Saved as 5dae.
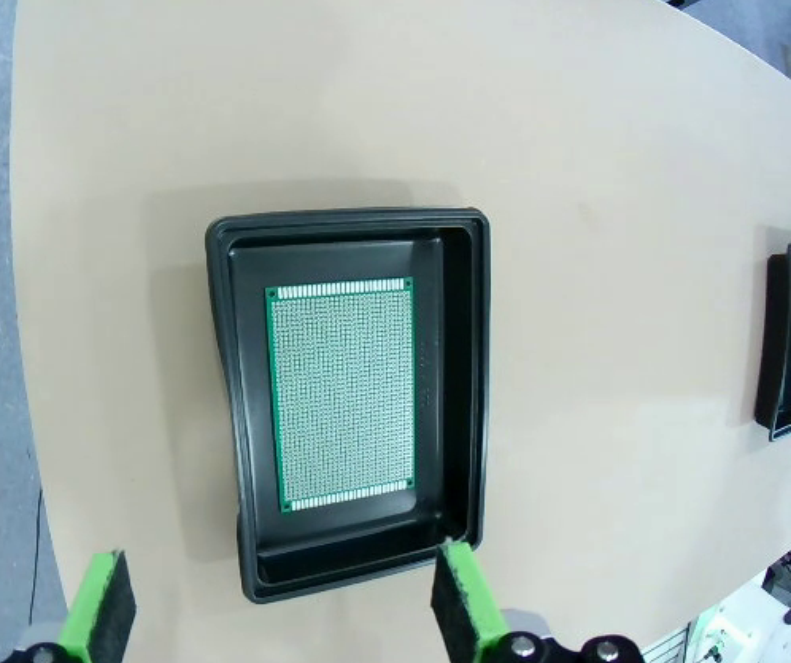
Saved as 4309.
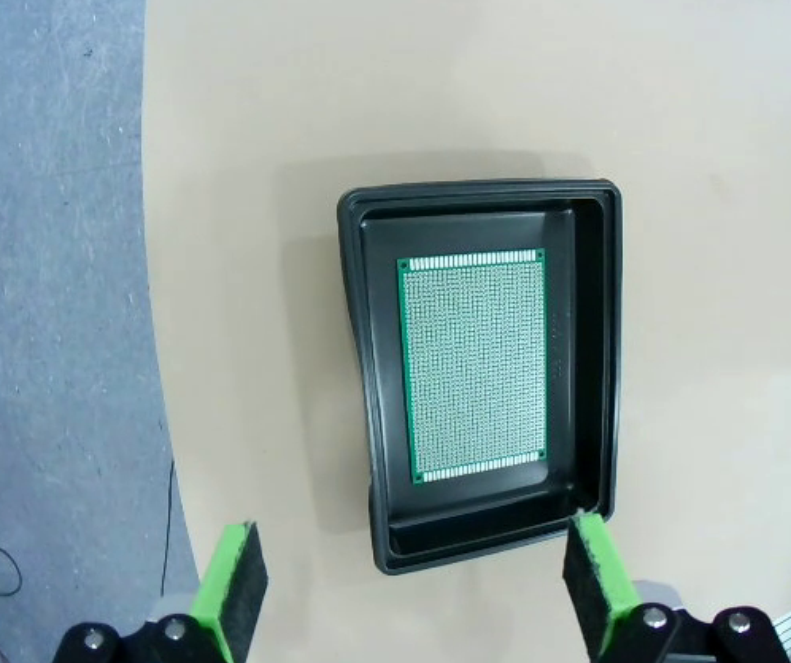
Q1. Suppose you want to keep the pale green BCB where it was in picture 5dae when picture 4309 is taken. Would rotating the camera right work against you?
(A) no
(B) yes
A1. (A)

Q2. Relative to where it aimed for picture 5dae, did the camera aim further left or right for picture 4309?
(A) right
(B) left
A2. (B)

